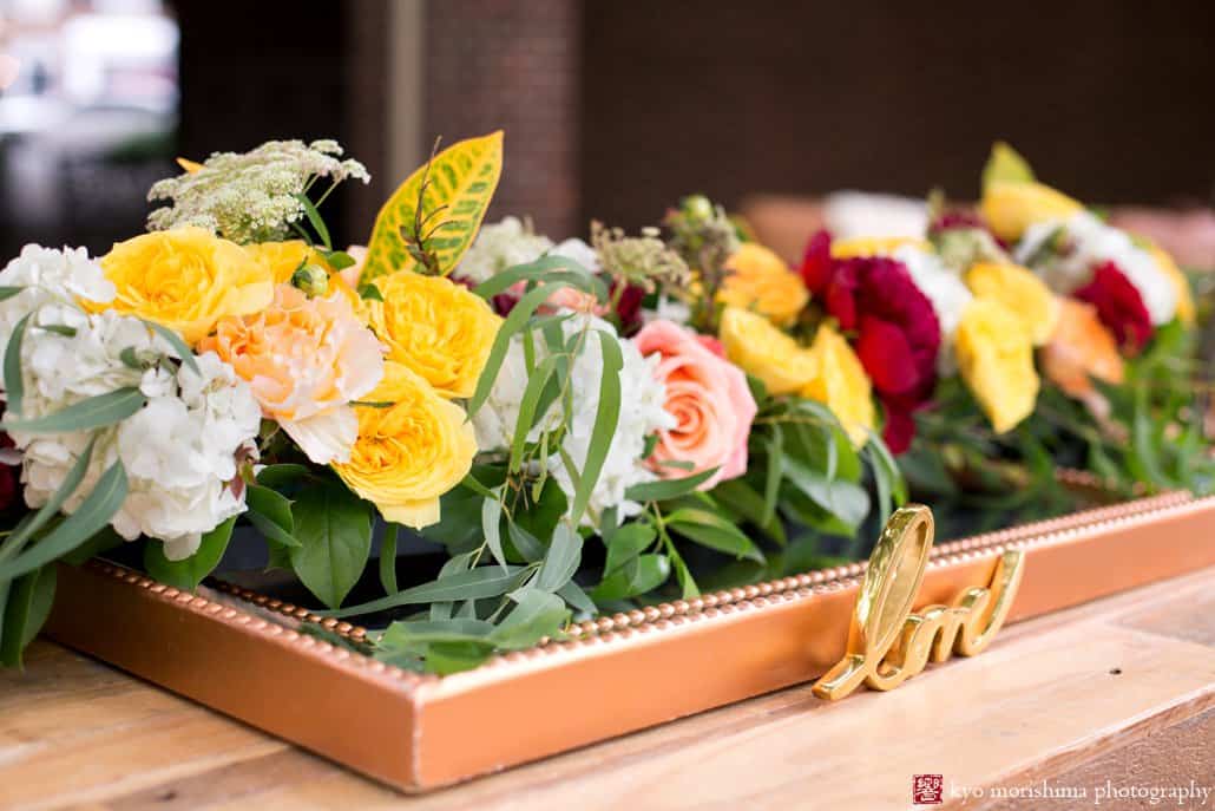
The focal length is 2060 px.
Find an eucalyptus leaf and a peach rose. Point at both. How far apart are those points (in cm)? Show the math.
Eucalyptus leaf: at (444, 590), depth ≈ 86.1 cm
Peach rose: at (306, 367), depth ≈ 83.1 cm
Offset in the image plane ≈ 10.7 cm
Depth offset = 86.1 − 83.1 = 3.0 cm
Total distance = √(offset in the image plane² + depth offset²) = √(10.7² + 3.0²) = 11.1 cm
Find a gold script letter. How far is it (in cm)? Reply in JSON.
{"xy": [906, 632], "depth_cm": 89.6}
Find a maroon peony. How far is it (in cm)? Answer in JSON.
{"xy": [880, 328], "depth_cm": 112.3}
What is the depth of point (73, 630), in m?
0.91
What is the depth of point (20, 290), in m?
0.81
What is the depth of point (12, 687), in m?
0.85
